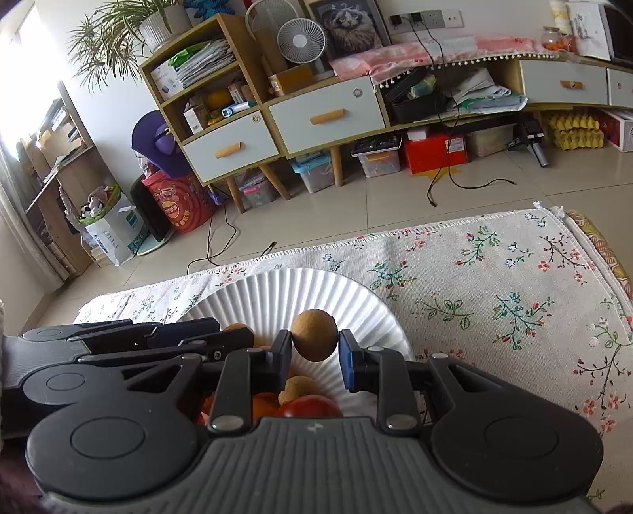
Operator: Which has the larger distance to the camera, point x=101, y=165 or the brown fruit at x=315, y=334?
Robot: Point x=101, y=165.
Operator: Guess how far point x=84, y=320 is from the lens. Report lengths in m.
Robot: Approximately 0.405 metres.
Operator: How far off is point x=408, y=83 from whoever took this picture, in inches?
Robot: Approximately 30.5 inches.
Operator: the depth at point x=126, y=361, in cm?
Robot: Approximately 11.0 centimetres.
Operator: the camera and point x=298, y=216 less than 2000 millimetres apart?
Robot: Yes.
